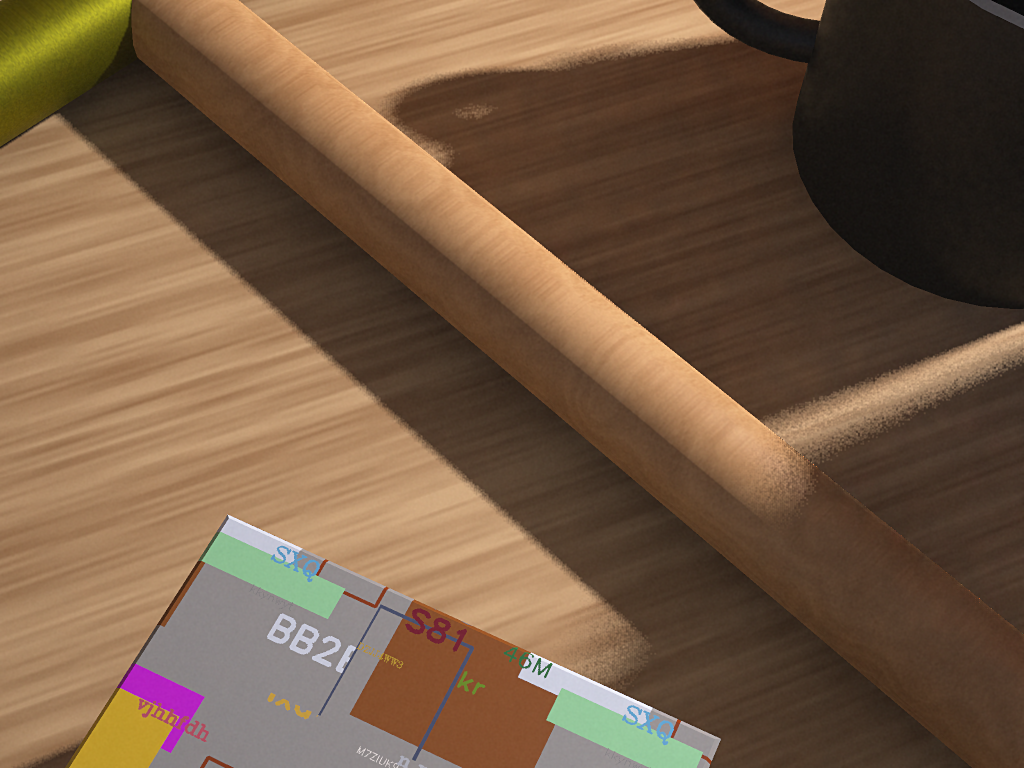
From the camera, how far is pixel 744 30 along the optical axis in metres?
0.389

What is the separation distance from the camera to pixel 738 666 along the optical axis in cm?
32.9

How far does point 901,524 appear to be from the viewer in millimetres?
348

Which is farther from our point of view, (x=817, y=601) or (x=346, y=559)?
(x=346, y=559)

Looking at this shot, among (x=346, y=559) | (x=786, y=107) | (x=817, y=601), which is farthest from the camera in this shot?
(x=786, y=107)

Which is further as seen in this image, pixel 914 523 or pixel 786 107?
pixel 786 107

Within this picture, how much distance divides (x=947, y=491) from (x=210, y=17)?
19.0 centimetres

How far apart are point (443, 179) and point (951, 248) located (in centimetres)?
11.0

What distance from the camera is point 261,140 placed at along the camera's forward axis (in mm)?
371

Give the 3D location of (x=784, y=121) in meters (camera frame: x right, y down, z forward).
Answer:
(0.065, -0.062, 0.405)

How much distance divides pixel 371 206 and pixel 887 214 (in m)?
0.111

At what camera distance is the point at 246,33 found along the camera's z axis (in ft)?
1.235

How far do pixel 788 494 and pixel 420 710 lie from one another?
0.318 feet

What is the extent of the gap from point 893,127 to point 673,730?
0.152m

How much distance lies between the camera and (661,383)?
1.091ft

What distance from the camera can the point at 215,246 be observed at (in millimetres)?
376

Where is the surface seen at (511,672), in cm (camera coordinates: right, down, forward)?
(0.0, 4.4, 25.9)

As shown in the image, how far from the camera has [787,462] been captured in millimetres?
325

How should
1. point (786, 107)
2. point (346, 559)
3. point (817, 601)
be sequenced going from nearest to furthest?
point (817, 601), point (346, 559), point (786, 107)

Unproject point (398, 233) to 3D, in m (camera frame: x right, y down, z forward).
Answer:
(-0.024, -0.031, 0.355)

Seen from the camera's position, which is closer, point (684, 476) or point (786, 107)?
point (684, 476)

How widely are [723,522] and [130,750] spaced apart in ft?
0.410

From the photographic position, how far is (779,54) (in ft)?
1.286
